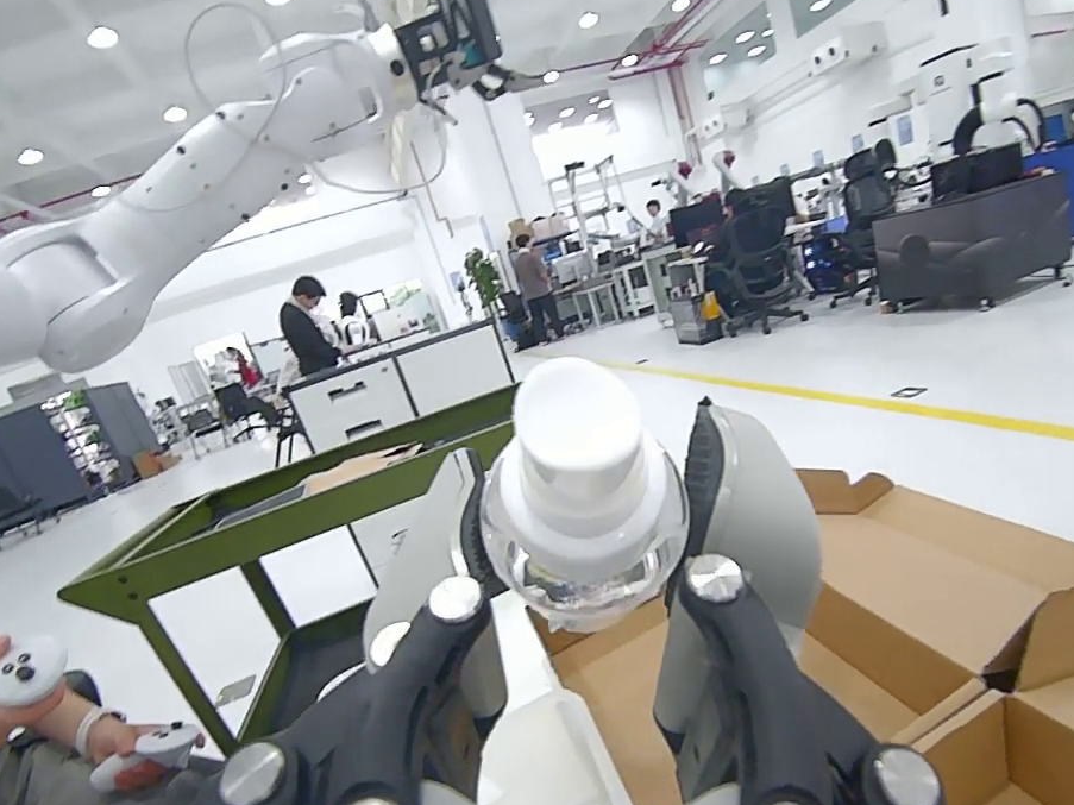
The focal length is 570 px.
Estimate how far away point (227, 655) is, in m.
2.269
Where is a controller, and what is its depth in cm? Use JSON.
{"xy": [173, 744], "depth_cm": 65.8}
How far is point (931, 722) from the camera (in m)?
0.306
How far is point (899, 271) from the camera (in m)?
3.753
